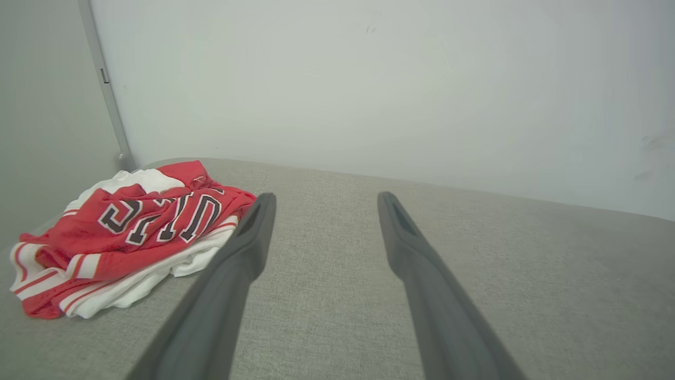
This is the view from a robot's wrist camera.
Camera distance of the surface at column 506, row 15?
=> 50.8 cm.
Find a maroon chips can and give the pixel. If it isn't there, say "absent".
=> absent
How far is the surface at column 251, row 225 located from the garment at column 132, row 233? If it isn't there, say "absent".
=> 19.6 cm.
